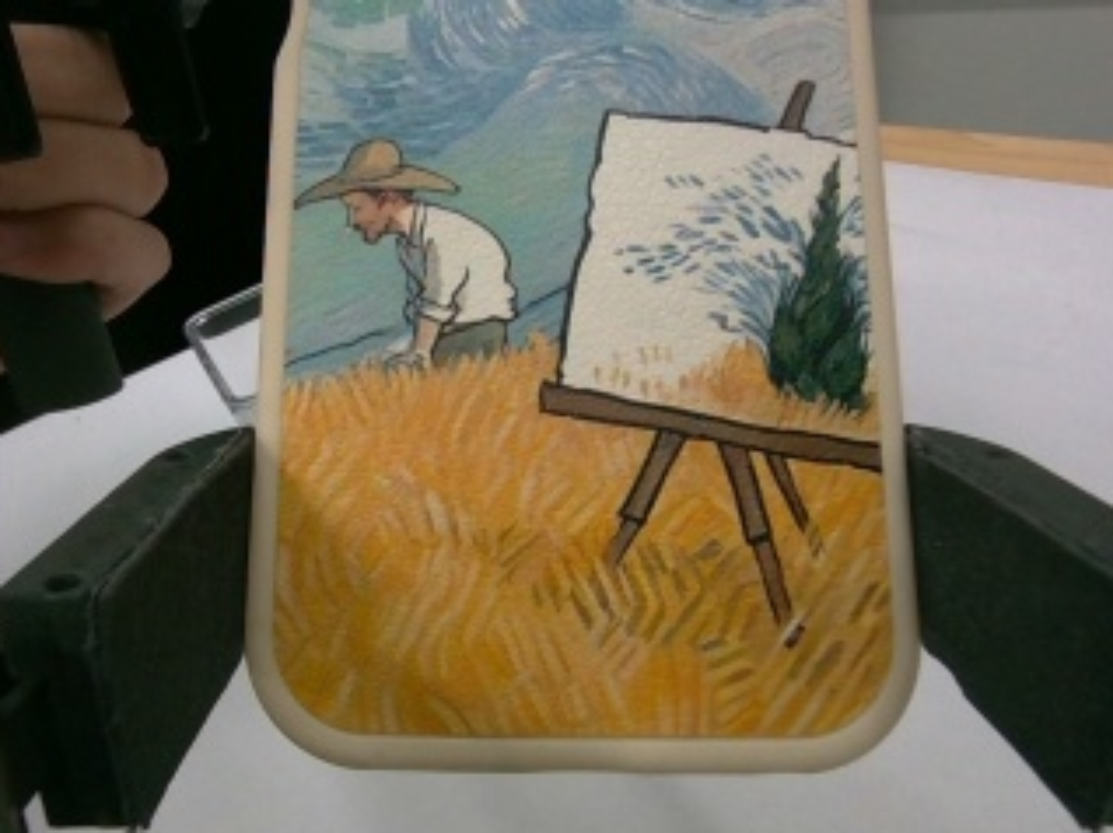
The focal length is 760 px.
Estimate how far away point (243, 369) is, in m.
0.323
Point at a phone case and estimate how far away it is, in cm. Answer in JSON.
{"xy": [579, 509], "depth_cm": 8.3}
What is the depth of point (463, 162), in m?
0.087
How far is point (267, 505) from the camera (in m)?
0.083
